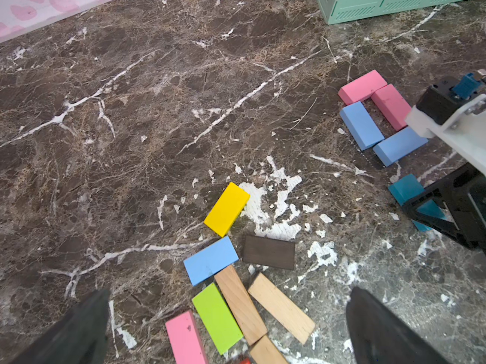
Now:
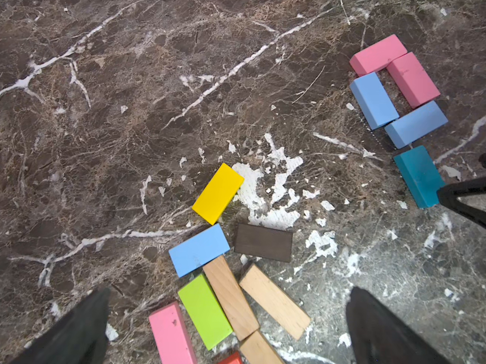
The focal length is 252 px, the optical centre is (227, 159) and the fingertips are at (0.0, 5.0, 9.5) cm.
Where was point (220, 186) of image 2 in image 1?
[228, 202]
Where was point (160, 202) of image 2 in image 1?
[175, 218]
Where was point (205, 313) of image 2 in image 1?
[217, 320]
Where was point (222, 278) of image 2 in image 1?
[232, 286]
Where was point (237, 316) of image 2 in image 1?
[246, 321]
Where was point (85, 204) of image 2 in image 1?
[109, 221]
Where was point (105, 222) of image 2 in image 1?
[126, 237]
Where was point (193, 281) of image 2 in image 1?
[205, 290]
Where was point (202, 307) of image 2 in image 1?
[214, 314]
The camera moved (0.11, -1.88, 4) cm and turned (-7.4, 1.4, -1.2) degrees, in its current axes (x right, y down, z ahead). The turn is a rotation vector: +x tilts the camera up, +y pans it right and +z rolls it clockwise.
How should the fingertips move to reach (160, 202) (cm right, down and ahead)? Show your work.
Same point in image 1: (175, 218)
Lens distortion: small, but non-square pixels can throw off triangulation
Estimated depth ~ 29.4 cm
Right of the camera ~ -7.8 cm
Down from the camera ~ 4.7 cm
Offset = (right, down, depth) - fingertips = (-7.8, 4.7, 29.4) - (0.0, 5.0, 9.5) = (-7.8, -0.3, 19.9) cm
Between the fingers? no
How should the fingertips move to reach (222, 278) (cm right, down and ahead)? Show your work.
Same point in image 1: (232, 286)
Lens distortion: small
Without the rotation = (232, 286) rotated by (7.4, -1.4, 1.2) degrees = (224, 247)
Shift in y = 247 - 278 = -31 px
Pixels from centre = 247 - 159 = 88 px
Depth = (focal length * move down - pixels from centre * move ahead) / shift = (252 * (-1.88) - 88 * 4) / (-31) = (-473.76 - 352) / (-31) = -825.76 / (-31) = 26.6 cm
Right of the camera ~ -0.5 cm
Down from the camera ~ 11.8 cm
Offset = (right, down, depth) - fingertips = (-0.5, 11.8, 26.6) - (0.0, 5.0, 9.5) = (-0.5, 6.8, 17.1) cm
Between the fingers? no
